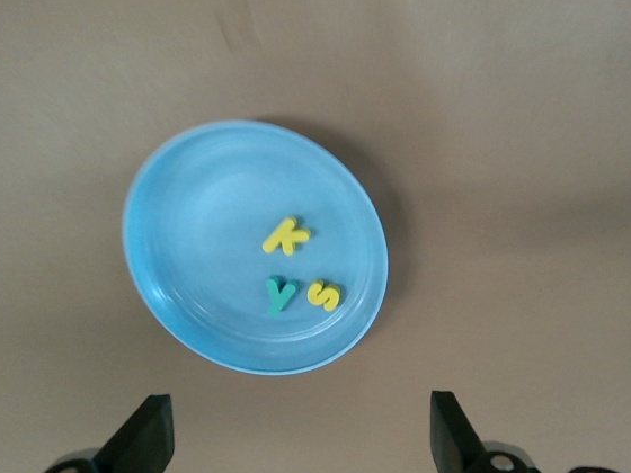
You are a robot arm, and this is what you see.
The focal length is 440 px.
measured distance the surface at (462, 333) to the blue plate near (194, 197) = 0.228 m
the surface at (15, 223) depth = 0.376 m
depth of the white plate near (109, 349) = white plate not found
